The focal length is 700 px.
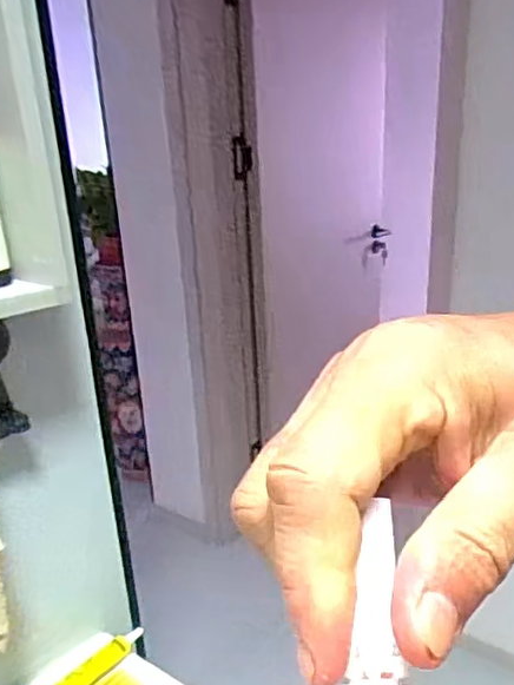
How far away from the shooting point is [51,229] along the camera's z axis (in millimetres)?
591

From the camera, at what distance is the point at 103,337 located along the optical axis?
273.9 cm

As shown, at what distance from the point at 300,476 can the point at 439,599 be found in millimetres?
46

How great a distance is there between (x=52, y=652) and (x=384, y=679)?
684mm

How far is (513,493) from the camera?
16.9 cm

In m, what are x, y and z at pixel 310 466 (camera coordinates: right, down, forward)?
(0.013, 0.029, 0.160)

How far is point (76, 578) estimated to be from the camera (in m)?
0.766

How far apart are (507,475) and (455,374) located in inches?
1.17

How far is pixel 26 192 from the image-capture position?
1.918ft

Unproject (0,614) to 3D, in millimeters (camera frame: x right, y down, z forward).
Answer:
(-216, 232, 595)

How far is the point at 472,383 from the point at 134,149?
5.866ft

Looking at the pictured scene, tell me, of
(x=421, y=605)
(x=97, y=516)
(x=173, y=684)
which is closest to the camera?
(x=421, y=605)

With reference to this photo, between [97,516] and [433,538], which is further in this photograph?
[97,516]

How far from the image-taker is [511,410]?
0.579 ft

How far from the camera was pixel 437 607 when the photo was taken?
0.514 ft

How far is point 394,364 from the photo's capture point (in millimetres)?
175

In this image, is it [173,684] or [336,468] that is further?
[173,684]

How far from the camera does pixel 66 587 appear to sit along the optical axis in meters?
0.758

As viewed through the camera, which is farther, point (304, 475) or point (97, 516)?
point (97, 516)

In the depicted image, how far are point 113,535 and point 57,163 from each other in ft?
1.281

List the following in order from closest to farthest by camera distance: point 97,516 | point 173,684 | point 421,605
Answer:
1. point 421,605
2. point 173,684
3. point 97,516

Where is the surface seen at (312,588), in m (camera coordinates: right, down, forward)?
(0.013, 0.057, 0.154)

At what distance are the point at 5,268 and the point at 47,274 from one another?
30mm
